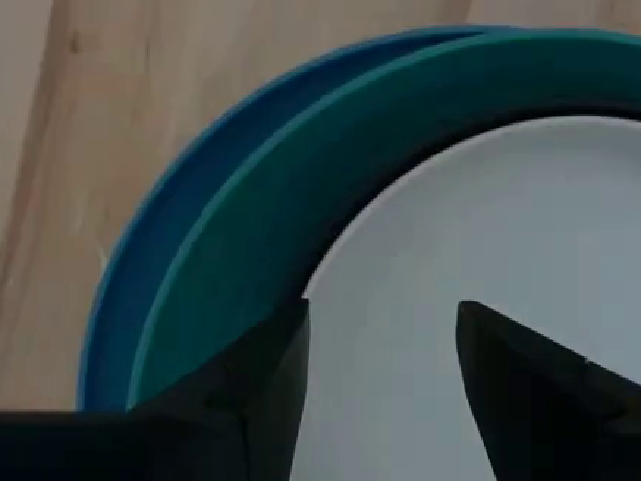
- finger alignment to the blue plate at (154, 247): left 2.9 inches / up 0.1 inches
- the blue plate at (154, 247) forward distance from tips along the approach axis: 1.9 inches
